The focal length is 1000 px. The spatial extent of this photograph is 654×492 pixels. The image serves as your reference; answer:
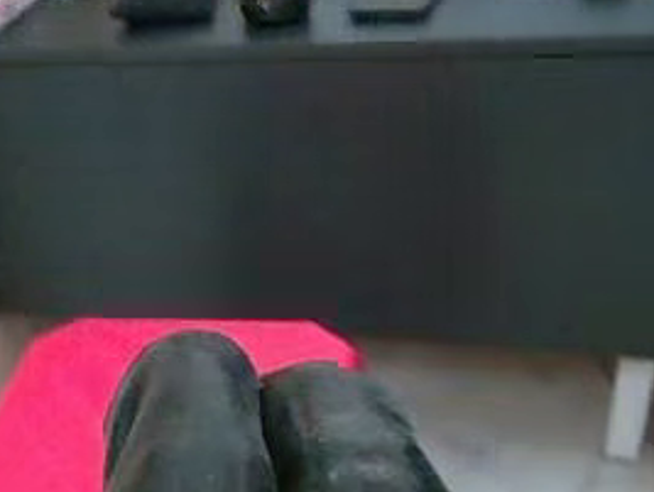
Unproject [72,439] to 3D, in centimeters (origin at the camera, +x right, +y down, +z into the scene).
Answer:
(-17.7, 13.4, 65.7)

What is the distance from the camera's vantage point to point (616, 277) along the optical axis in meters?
1.007

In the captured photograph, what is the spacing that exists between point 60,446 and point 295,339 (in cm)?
19.5

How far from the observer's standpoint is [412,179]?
3.240 feet

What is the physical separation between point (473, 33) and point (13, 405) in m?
0.522

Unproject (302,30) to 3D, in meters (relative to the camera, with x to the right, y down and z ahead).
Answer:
(-0.027, -0.202, 0.964)

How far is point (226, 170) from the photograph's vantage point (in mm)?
1016

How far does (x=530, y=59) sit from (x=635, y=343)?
1.048ft

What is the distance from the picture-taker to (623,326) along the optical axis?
1034mm

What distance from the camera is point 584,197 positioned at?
0.971 metres

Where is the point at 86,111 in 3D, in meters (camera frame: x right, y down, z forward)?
(-0.249, -0.139, 1.008)

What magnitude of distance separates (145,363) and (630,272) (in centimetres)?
96.3

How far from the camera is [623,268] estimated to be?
100.2 cm

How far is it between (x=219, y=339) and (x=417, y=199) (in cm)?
91.2

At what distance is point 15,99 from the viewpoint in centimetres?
101.4

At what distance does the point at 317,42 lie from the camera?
0.935 m

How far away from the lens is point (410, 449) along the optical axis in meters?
0.078
